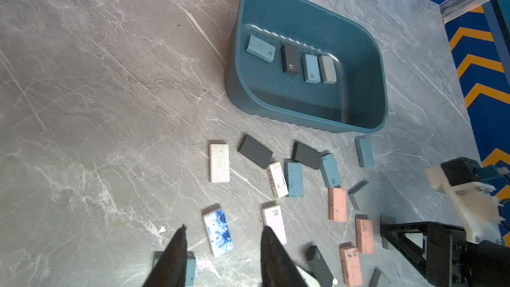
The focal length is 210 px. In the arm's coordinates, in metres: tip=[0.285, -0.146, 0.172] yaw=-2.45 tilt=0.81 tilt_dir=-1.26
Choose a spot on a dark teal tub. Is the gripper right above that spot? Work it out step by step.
Dark teal tub: pixel (346, 105)
Going straight down, the gripper lands at: (177, 205)
Error right in the picture: about 0.277 m
Error up in the picture: about 0.142 m
Picture right, in the arm's axes = (cos(yaw), sin(yaw)) = (cos(-2.45), sin(-2.45)) = (-0.770, -0.638)
Picture up, in the arm's axes = (-sin(yaw), cos(yaw)) = (0.638, -0.770)
Move = error right * picture right + error up * picture up = 0.277 * (-0.770, -0.638) + 0.142 * (0.638, -0.770) = (-0.123, -0.286) m
Target = tip + move = (0.285, -0.146) + (-0.123, -0.286) = (0.162, -0.432) m
Distance to move = sqrt((-0.123)^2 + (-0.286)^2) = 0.311 m
Lined up (within 0.02 m)? 0.311 >= 0.02, so no
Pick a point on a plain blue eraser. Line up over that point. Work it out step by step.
Plain blue eraser: pixel (363, 143)
Going straight down, the gripper lands at: (177, 205)
Error right in the picture: about 0.303 m
Error up in the picture: about 0.082 m
Picture right, in the arm's axes = (cos(yaw), sin(yaw)) = (cos(-2.45), sin(-2.45)) = (-0.770, -0.638)
Picture up, in the arm's axes = (-sin(yaw), cos(yaw)) = (0.638, -0.770)
Move = error right * picture right + error up * picture up = 0.303 * (-0.770, -0.638) + 0.082 * (0.638, -0.770) = (-0.181, -0.256) m
Target = tip + move = (0.285, -0.146) + (-0.181, -0.256) = (0.104, -0.402) m
Distance to move = sqrt((-0.181)^2 + (-0.256)^2) = 0.314 m
Lined up before moving (within 0.02 m)? 0.314 >= 0.02, so no
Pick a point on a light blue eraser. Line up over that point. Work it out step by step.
Light blue eraser: pixel (310, 59)
Going straight down, the gripper lands at: (177, 205)
Error right in the picture: about 0.203 m
Error up in the picture: about 0.207 m
Picture right, in the arm's axes = (cos(yaw), sin(yaw)) = (cos(-2.45), sin(-2.45)) = (-0.770, -0.638)
Picture up, in the arm's axes = (-sin(yaw), cos(yaw)) = (0.638, -0.770)
Move = error right * picture right + error up * picture up = 0.203 * (-0.770, -0.638) + 0.207 * (0.638, -0.770) = (-0.024, -0.289) m
Target = tip + move = (0.285, -0.146) + (-0.024, -0.289) = (0.261, -0.435) m
Distance to move = sqrt((-0.024)^2 + (-0.289)^2) = 0.290 m
Lined up before moving (within 0.02 m)? 0.290 >= 0.02, so no
